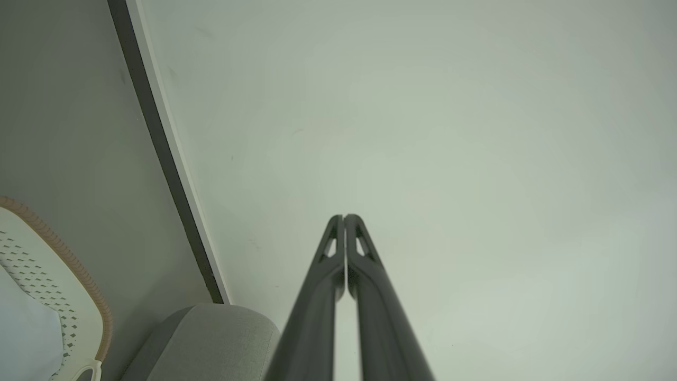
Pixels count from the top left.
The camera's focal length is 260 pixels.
How far back from the lens is the spot at (555,197)? Answer in inches. Return JSON.
=> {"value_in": 26.2}
How far back from the lens is the spot at (123,245)? Answer in inches. Return JSON.
=> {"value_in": 21.8}
How far back from the lens is the spot at (235,338)? Answer in inches. Return JSON.
=> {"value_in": 23.1}
How far back from the lens is the spot at (105,270)? Answer in inches. Return JSON.
=> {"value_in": 20.1}
How far back from the lens is the spot at (523,284)? Answer in inches. Return JSON.
=> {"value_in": 32.8}
How far back from the lens is the spot at (362,201)? Answer in inches. Return JSON.
=> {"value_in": 27.6}
What's the as-the-crow-flies distance from the spot at (123,245) to the spot at (235,338)? Answer in inches. Return JSON.
=> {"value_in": 12.9}
How far is the spot at (348,133) from where the picture was taken? Answer in inches. Return JSON.
=> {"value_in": 23.9}
